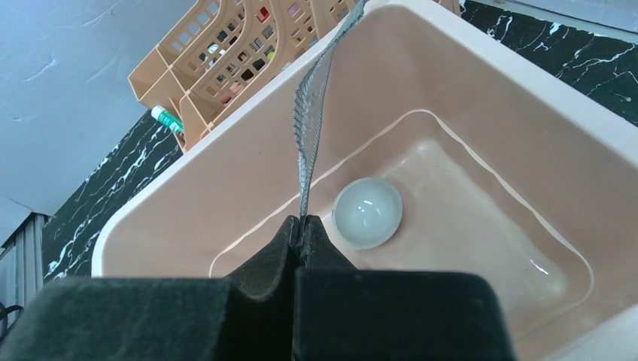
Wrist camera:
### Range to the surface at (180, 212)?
Roughly 261 mm

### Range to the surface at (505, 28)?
Roughly 321 mm

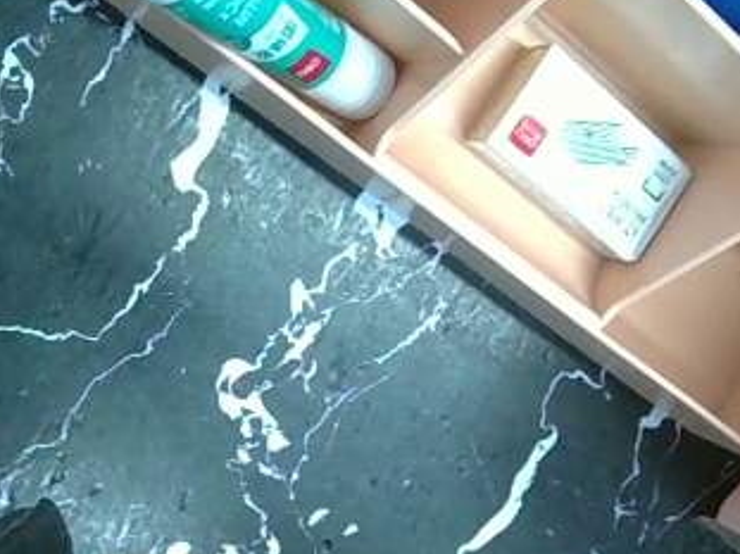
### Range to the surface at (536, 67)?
Roughly 265 mm

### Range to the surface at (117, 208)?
Roughly 279 mm

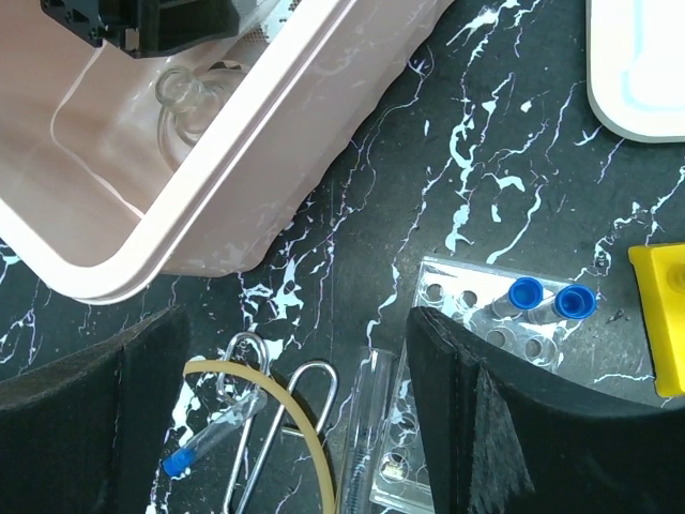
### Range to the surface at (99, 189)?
Roughly 283 mm

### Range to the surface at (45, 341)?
Roughly 335 mm

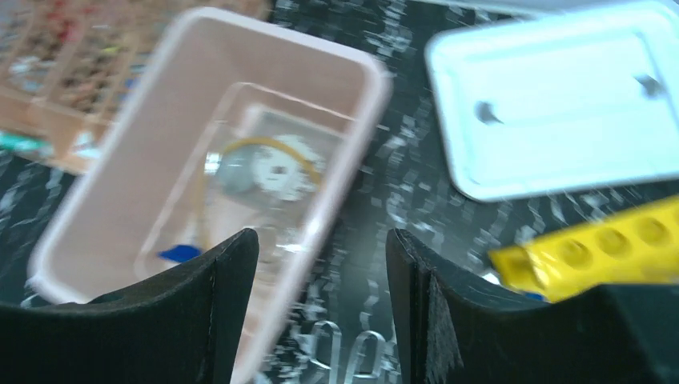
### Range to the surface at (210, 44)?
Roughly 354 mm

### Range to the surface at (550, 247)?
Roughly 287 mm

